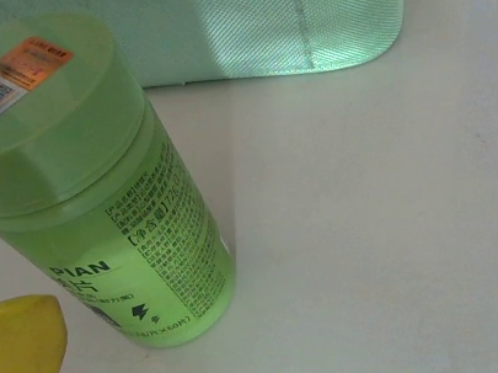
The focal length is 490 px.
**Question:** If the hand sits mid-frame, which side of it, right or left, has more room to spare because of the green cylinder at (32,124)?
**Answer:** right

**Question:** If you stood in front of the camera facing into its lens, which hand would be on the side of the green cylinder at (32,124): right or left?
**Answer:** right

